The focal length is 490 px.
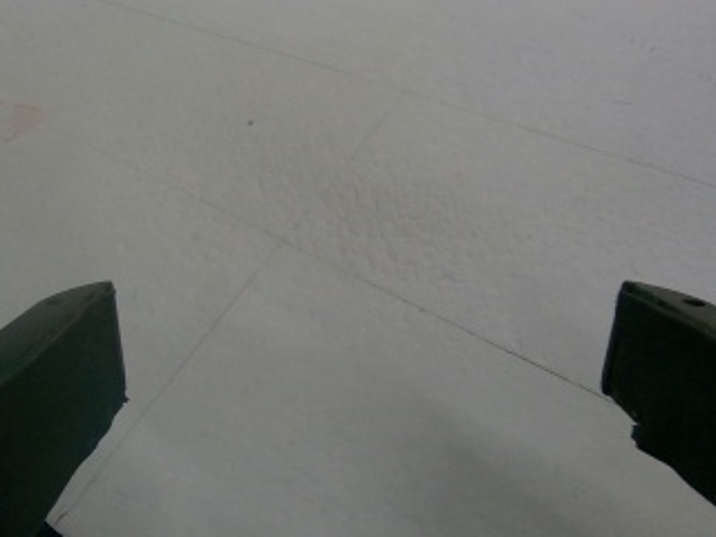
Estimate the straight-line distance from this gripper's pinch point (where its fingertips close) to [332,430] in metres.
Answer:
0.049

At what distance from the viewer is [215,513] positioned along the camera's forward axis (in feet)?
0.421

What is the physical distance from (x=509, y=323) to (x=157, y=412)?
11.1 centimetres

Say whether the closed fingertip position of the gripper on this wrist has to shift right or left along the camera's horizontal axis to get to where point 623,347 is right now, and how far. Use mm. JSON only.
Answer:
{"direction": "right", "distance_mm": 48}

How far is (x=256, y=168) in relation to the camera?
0.196m

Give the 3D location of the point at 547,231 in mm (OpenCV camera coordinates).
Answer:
(65, -13, 173)

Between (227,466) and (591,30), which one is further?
(591,30)

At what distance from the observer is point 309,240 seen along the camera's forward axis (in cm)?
17.6

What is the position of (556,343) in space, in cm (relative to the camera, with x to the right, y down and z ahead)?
(5.9, 2.3, 15.1)

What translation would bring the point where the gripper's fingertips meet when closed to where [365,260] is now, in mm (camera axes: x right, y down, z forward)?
(3, -9, 57)

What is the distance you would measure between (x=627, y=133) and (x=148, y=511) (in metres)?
0.211

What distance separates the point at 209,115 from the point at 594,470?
196 millimetres

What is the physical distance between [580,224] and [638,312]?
0.095m

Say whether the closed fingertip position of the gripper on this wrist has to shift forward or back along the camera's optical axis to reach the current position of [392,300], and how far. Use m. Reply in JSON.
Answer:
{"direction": "forward", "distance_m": 0.048}

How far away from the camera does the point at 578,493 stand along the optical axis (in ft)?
0.425

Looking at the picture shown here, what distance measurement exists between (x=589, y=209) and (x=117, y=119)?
20.2cm

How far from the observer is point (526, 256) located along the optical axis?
168 millimetres

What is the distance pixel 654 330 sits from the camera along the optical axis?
83mm

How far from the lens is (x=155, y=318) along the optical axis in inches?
6.32

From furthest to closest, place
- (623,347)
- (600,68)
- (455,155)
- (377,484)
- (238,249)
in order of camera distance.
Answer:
(600,68), (455,155), (238,249), (377,484), (623,347)

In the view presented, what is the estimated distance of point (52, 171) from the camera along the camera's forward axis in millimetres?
201

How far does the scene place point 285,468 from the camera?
0.134 meters

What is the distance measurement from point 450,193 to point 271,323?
8.2 centimetres

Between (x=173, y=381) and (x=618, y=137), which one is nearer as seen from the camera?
(x=173, y=381)

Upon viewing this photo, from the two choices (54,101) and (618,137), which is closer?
(618,137)

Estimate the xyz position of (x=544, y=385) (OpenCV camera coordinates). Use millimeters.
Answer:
(53, 34, 144)

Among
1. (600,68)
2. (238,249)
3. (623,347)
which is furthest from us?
(600,68)
